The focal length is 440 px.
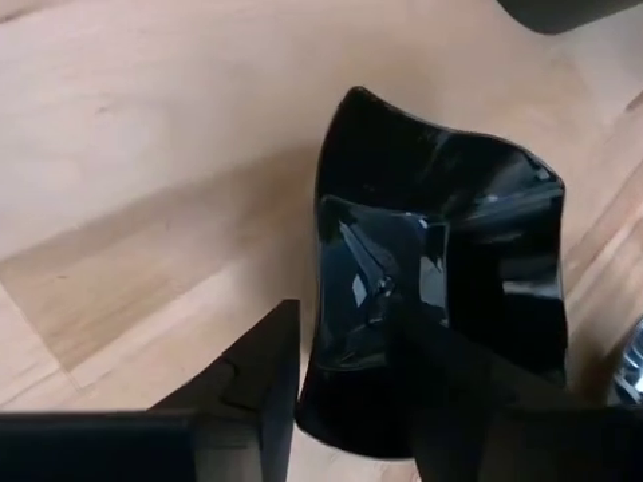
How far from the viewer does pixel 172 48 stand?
12.5 cm

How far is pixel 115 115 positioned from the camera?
0.379 feet

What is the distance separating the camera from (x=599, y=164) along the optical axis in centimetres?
21.6

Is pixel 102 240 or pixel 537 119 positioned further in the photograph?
pixel 537 119

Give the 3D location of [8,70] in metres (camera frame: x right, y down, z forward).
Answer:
(-0.079, -0.043, 0.105)

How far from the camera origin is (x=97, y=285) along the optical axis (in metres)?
0.108

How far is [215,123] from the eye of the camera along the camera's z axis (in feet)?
0.421

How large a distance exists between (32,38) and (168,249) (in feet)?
0.212

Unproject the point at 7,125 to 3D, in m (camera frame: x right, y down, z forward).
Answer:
(-0.078, -0.029, 0.103)

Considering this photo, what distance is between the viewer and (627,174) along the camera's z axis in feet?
0.741

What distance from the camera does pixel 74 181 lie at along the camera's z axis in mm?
109

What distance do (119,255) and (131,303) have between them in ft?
0.043

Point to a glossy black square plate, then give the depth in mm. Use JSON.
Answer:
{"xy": [446, 280], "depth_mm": 113}

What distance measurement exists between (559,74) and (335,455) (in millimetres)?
199

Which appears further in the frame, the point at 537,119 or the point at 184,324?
the point at 537,119

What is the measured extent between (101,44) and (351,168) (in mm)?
78

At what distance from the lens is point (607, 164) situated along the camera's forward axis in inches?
8.62

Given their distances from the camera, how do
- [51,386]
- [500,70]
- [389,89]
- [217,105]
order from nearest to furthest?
[51,386]
[217,105]
[389,89]
[500,70]
